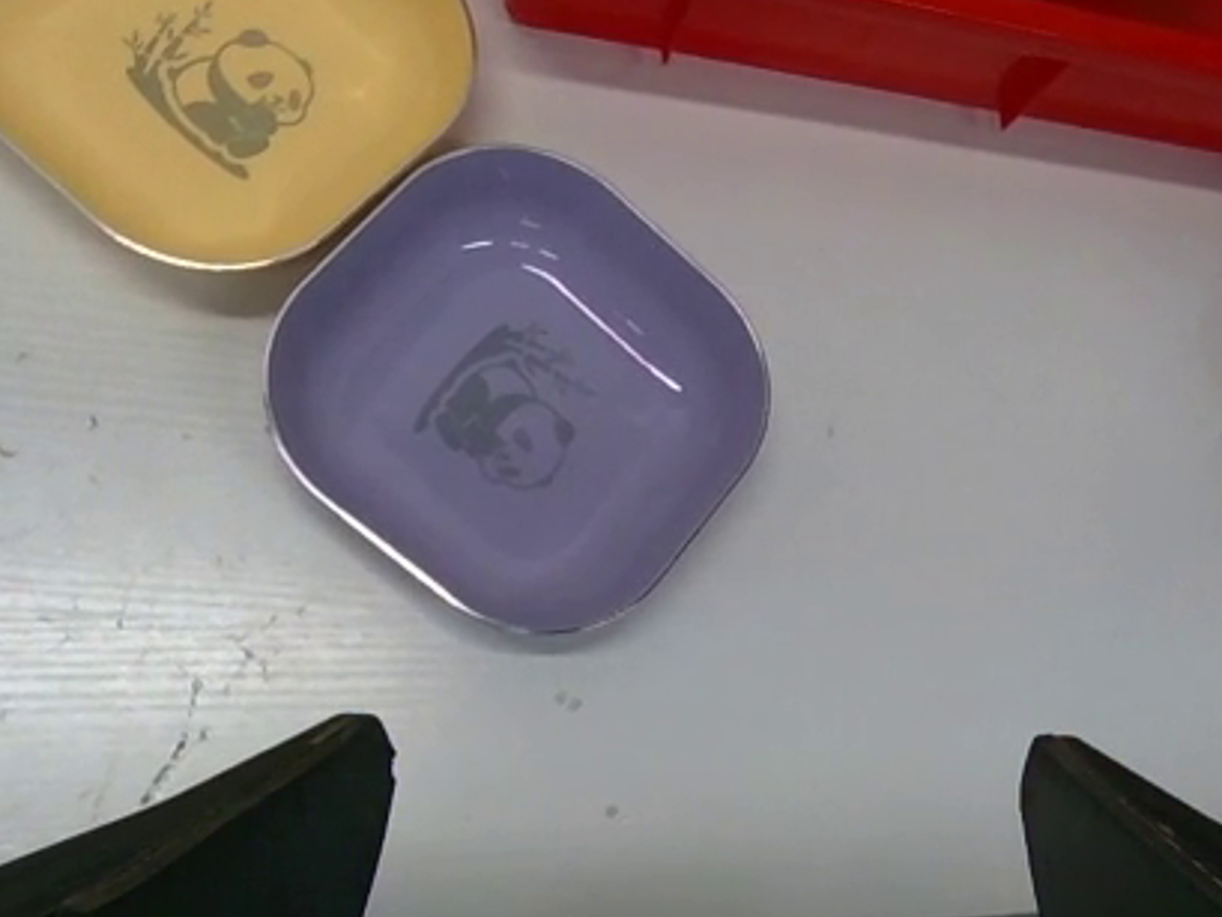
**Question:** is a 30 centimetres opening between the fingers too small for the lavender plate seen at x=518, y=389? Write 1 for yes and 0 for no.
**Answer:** 0

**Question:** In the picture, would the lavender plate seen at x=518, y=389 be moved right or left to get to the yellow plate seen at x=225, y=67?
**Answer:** Left

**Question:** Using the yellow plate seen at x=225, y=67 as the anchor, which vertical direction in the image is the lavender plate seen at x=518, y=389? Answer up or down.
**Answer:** Down

